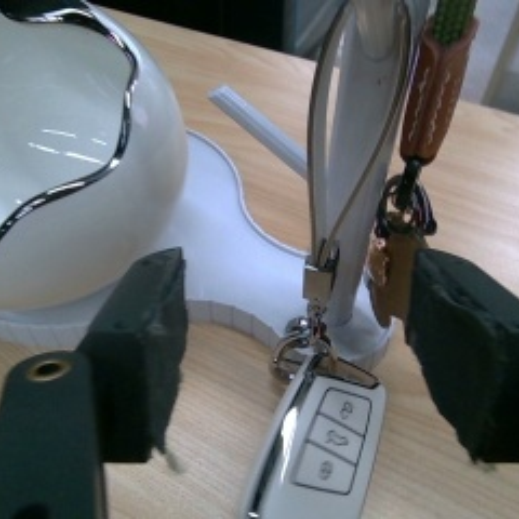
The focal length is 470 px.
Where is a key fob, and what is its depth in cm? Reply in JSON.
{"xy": [316, 457], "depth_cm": 15.3}
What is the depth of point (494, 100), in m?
1.427
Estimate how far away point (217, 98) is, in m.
0.151
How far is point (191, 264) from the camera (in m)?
0.228
